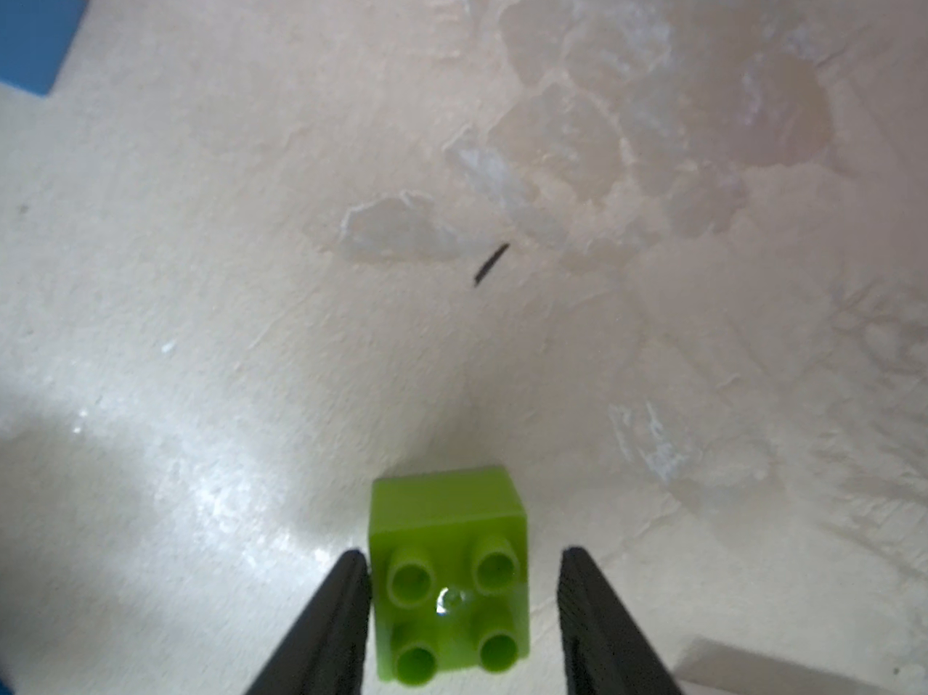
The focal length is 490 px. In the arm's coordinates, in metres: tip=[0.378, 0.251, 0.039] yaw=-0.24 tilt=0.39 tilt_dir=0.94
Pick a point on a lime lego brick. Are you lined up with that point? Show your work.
Lime lego brick: at (448, 576)
Where the gripper would land: (467, 584)
Gap right in the picture ≈ -0.004 m
Gap up in the picture ≈ 0.003 m
Picture right, in the arm's axes = (cos(yaw), sin(yaw)) = (cos(-0.24), sin(-0.24)) = (0.971, -0.238)
Picture up, in the arm's axes = (-sin(yaw), cos(yaw)) = (0.238, 0.971)
Move = gap right × picture right + gap up × picture up = -0.004 × (0.971, -0.238) + 0.003 × (0.238, 0.971) = (-0.003, 0.004) m
Target = tip + move = (0.378, 0.251) + (-0.003, 0.004) = (0.375, 0.255) m
Length of the move = √((-0.003)² + 0.004²) = 0.005 m
Lined up (within 0.02 m)? 0.005 < 0.02, so yes
